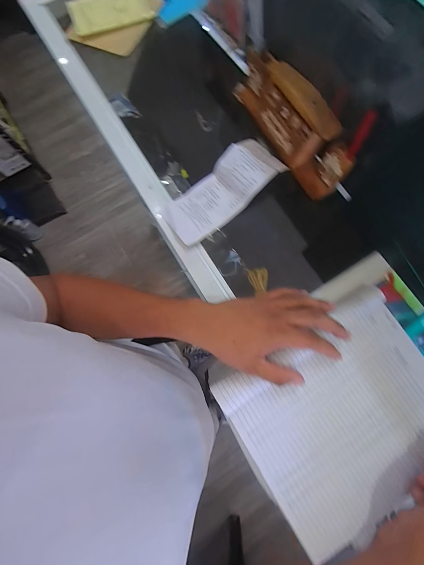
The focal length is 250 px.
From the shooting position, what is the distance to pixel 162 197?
0.387m

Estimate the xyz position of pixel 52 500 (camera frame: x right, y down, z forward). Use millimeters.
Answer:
(-91, 125, 146)

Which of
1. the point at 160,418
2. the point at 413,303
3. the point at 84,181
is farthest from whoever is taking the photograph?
the point at 84,181

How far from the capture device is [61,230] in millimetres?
1484

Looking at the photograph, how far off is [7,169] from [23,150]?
0.131 meters

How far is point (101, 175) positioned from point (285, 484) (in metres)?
1.739

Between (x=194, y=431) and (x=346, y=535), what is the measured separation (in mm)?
200

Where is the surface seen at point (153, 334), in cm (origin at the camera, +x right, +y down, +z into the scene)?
(-7.2, 6.4, 31.0)

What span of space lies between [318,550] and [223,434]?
110.4cm

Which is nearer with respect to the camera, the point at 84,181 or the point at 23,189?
the point at 23,189

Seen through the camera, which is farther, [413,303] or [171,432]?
[413,303]

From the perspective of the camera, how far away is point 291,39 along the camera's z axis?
334mm

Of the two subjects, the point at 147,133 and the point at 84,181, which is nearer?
the point at 147,133

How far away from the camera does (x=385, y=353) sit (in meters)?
0.317

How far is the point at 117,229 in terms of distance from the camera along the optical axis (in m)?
1.537

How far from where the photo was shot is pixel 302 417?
30.9cm

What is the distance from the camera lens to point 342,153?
1.040ft

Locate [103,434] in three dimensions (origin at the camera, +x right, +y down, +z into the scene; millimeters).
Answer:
(-82, 114, 190)

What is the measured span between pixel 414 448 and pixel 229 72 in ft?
2.489

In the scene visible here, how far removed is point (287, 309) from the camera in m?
0.301

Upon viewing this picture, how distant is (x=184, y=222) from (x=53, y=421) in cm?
28.4

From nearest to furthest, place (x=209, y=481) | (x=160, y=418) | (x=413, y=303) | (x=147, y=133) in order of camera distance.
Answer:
(x=160, y=418), (x=413, y=303), (x=147, y=133), (x=209, y=481)

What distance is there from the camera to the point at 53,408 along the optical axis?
0.575 ft
